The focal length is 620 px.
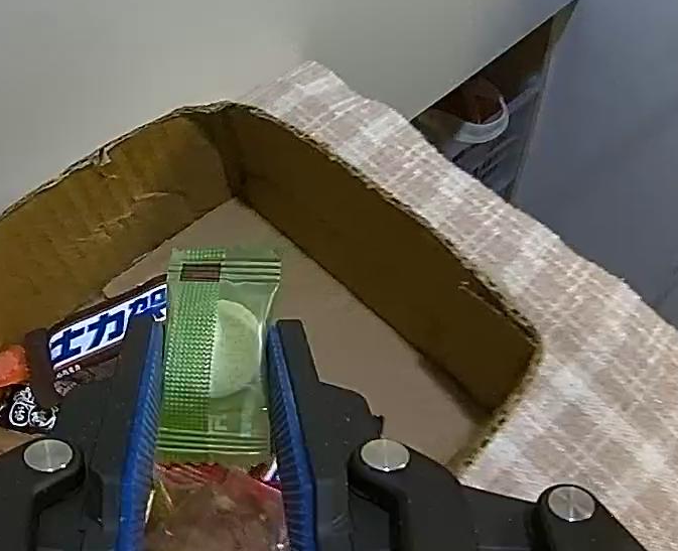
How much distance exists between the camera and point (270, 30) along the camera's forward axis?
32.1 centimetres

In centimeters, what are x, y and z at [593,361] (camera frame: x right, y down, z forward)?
(10.6, 3.8, 23.9)

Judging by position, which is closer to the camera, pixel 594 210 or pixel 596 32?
pixel 596 32

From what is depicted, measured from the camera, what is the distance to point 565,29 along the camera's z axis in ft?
2.094

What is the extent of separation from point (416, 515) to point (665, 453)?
0.193 m

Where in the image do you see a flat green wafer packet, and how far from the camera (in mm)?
(219, 351), 127 mm

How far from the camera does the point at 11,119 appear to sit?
0.792 feet

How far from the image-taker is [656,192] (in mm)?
674

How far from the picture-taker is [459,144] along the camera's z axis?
64.8cm

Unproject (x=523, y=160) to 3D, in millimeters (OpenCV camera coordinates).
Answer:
(259, -149, 821)

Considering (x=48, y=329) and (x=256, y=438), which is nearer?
(x=256, y=438)

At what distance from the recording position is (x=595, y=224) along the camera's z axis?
0.788 metres

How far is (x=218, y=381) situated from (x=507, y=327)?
0.099 m

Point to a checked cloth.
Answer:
(657, 381)

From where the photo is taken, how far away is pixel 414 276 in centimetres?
21.7

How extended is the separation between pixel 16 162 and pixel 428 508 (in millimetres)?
258

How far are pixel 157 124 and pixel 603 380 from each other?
0.208 metres

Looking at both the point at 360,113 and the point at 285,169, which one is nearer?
the point at 285,169

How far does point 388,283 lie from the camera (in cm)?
23.2
